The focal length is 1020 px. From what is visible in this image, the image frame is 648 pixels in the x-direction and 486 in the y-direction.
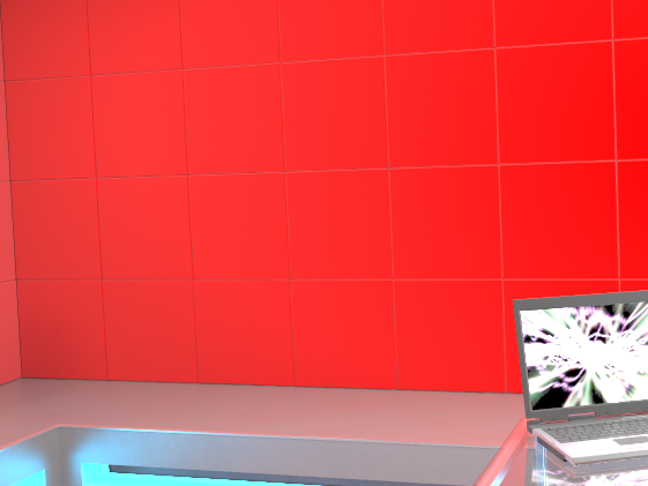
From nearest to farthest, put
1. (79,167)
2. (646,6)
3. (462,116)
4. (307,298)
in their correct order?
(646,6) < (462,116) < (307,298) < (79,167)

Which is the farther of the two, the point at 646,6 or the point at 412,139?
the point at 412,139

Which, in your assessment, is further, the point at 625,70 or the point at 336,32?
the point at 336,32

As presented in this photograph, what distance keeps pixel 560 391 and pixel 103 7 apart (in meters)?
3.51

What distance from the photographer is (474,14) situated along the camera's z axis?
4.34 meters

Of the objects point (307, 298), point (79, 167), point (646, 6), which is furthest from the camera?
point (79, 167)

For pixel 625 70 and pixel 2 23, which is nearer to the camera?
pixel 625 70

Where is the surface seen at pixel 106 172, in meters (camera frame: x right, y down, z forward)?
(-1.05, -0.34, 5.08)

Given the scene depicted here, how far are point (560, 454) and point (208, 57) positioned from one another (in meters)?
3.26

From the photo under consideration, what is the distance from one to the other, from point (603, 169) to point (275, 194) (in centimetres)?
150

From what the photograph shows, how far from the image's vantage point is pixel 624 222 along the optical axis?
4187 mm

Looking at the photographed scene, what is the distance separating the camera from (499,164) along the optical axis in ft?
14.3

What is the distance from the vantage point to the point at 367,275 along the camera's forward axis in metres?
4.63

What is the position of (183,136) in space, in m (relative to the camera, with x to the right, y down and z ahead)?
(-0.66, -0.50, 4.91)

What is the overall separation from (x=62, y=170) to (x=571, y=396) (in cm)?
353

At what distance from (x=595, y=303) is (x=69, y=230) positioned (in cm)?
347

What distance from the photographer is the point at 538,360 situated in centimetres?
223

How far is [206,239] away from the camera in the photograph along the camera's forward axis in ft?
16.1

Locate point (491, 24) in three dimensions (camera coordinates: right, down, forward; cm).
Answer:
(72, -94, 432)

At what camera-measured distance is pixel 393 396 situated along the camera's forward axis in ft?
14.8

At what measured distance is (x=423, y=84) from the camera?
4.45 meters

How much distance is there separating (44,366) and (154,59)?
1.65 meters

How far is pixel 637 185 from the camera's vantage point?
415cm
